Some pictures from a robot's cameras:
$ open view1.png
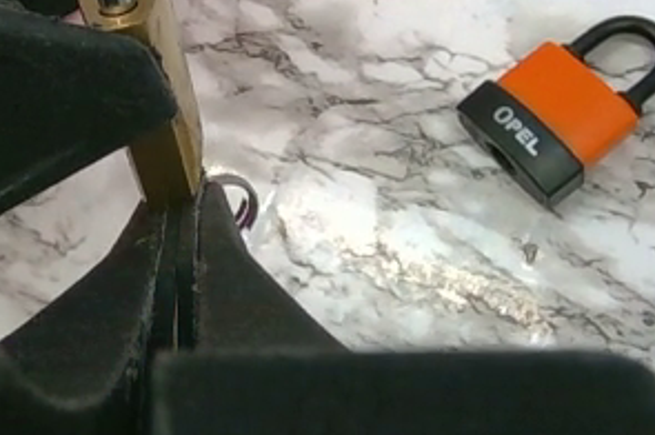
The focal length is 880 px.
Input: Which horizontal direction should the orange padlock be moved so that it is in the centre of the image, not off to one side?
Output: Left.
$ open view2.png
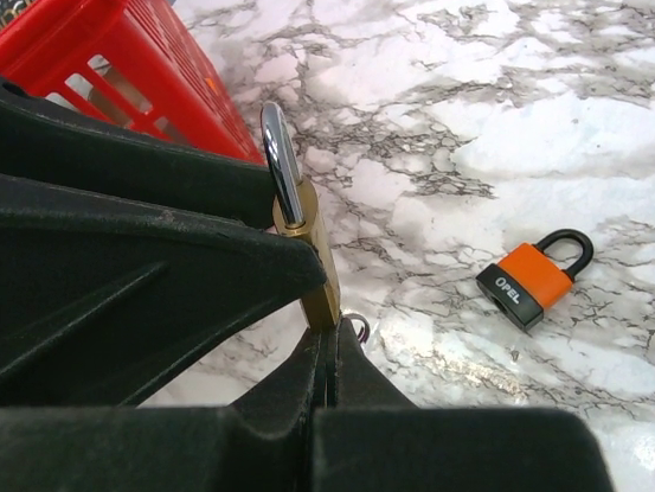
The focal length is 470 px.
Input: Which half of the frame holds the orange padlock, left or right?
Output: Right.
